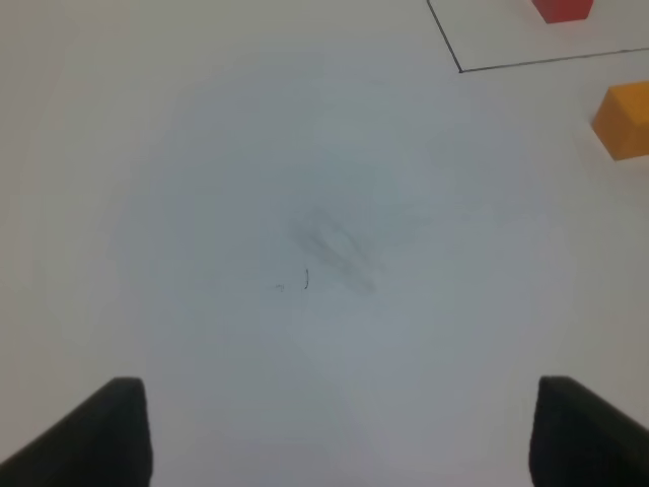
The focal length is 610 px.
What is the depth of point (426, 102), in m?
0.504
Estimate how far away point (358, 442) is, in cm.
35.0
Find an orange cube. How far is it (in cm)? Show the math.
Pixel: (624, 120)
Opposite edges: (620, 85), (620, 159)
Span in pixels = 159 − 85 = 74 px
Real span ≈ 5.4 cm
Depth = focal length × real span ÷ span in pixels = 610 × 5.4 ÷ 74 = 44.5 cm
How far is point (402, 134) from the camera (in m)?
0.484
